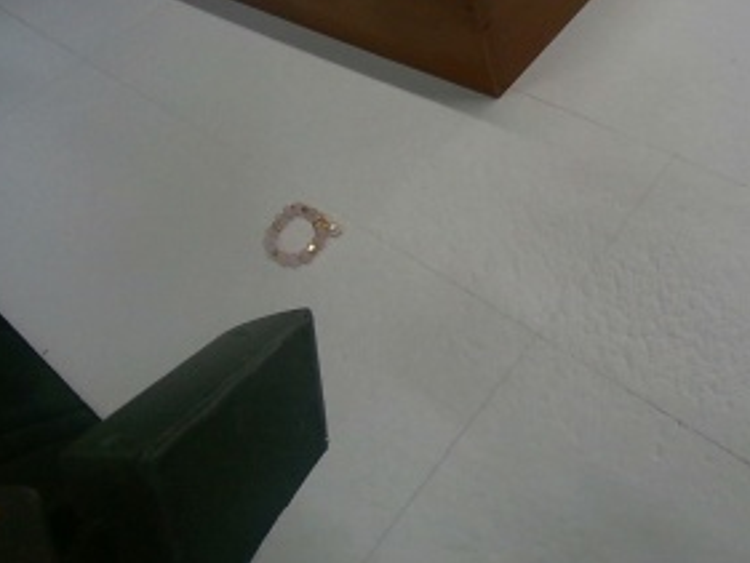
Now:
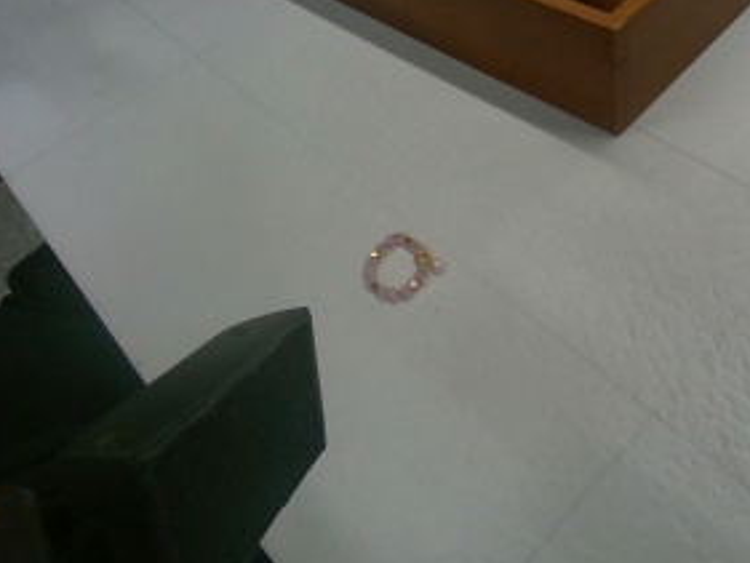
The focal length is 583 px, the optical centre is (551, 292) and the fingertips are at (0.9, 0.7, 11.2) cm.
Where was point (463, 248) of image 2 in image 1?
[357, 211]
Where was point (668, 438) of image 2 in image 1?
[551, 354]
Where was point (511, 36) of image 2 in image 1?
[385, 11]
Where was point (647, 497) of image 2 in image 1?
[533, 406]
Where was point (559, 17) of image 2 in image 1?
out of view
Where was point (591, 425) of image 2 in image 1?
[481, 351]
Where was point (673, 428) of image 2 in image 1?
[555, 344]
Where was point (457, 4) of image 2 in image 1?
out of view
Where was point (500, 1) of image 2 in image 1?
out of view
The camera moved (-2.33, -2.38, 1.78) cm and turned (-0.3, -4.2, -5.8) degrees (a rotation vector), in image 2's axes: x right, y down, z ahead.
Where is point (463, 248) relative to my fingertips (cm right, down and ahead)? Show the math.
In image 1: (357, 211)
Lens distortion: small
Corrected for the turn = (357, 211) rotated by (0.3, 4.2, 5.8) degrees = (412, 193)
Parallax in y = 193 - 248 = -55 px
Pixels from centre = 193 - 292 = -99 px
Depth = (focal length * move down - pixels from centre * move ahead) / parallax = (583 * (-2.38) - (-99) * 1.78) / (-55) = (-1387.54 - (-176.22)) / (-55) = -1211.32 / (-55) = 22.0 cm
Right of the camera = (x - centre x) * depth / focal length = (463 - 551) * 22.0 / 583 = -3.3 cm
Down from the camera = (y - centre y) * depth / focal length = (248 - 292) * 22.0 / 583 = -1.7 cm
From the fingertips = (right, down, depth) - fingertips = (-3.3, -1.7, 22.0) - (0.9, 0.7, 11.2) = (-4.2, -2.4, 10.8) cm
If I closed now, would that point be between the fingertips? no
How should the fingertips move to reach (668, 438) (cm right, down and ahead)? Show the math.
In image 1: (551, 354)
Lens distortion: small
Corrected for the turn = (551, 354) rotated by (0.3, 4.2, 5.8) degrees = (588, 353)
Parallax in y = 353 - 438 = -85 px
Pixels from centre = 353 - 292 = 61 px
Depth = (focal length * move down - pixels from centre * move ahead) / parallax = (583 * (-2.38) - 61 * 1.78) / (-85) = (-1387.54 - 108.58) / (-85) = -1496.12 / (-85) = 17.6 cm
Right of the camera = (x - centre x) * depth / focal length = (668 - 551) * 17.6 / 583 = 3.5 cm
Down from the camera = (y - centre y) * depth / focal length = (438 - 292) * 17.6 / 583 = 4.4 cm
From the fingertips = (right, down, depth) - fingertips = (3.5, 4.4, 17.6) - (0.9, 0.7, 11.2) = (2.6, 3.7, 6.4) cm
If I closed now, would that point be between the fingertips? no
